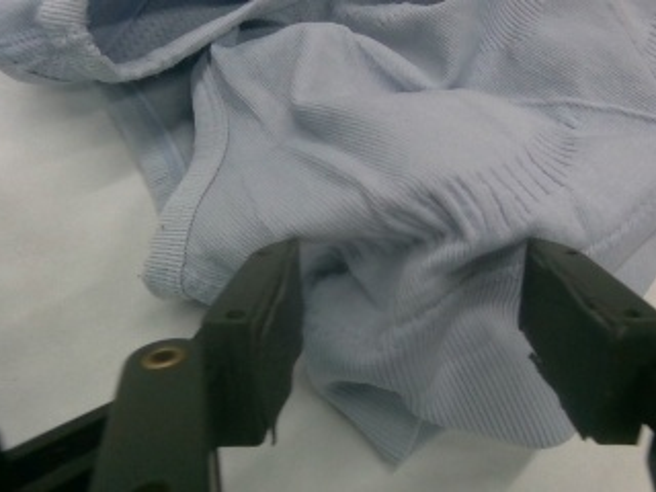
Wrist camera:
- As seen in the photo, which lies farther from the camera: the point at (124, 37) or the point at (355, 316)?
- The point at (124, 37)
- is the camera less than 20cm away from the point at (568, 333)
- Yes
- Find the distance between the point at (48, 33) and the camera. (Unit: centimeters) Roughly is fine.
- ~12cm
